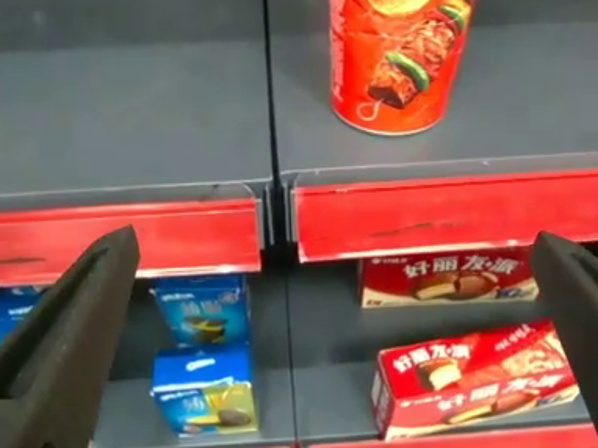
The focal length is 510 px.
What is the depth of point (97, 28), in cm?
36.0
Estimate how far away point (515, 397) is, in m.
0.562
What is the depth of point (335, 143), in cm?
27.9
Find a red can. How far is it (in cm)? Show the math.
Location: (399, 18)
Edge pixels: (332, 57), (461, 57)
Span in the image = 461 - 332 = 129 px
True span ≈ 6.4 cm
Distance = focal length · true span / span in the image = 510 · 6.4 / 129 = 25.3 cm
